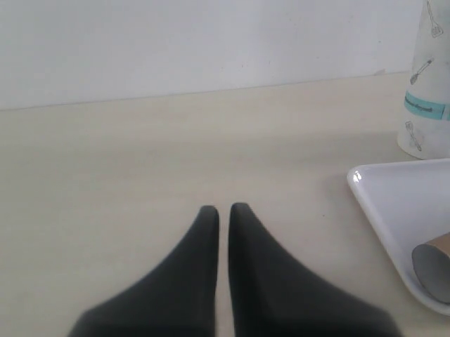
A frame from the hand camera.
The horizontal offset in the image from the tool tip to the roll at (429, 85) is 23.2 cm right.
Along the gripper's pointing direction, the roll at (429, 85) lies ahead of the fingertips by 29.9 cm.
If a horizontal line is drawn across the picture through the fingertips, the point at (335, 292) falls below it.
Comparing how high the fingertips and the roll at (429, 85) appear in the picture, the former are lower.
